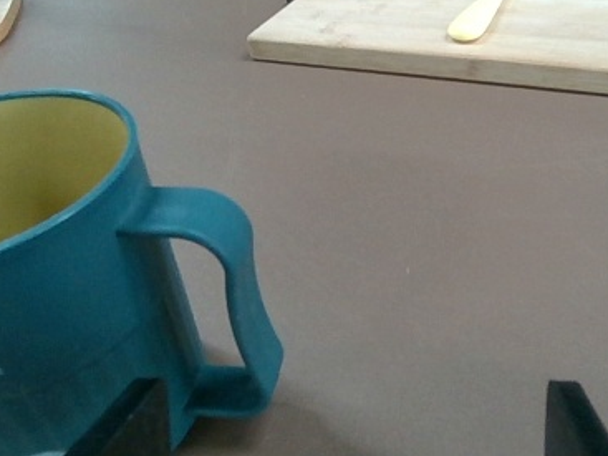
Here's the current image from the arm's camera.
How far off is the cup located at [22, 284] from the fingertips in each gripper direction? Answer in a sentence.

Relative to the gripper's fingertips, the cup located at [22, 284] is positioned 70 mm left, 41 mm up and 24 mm back.

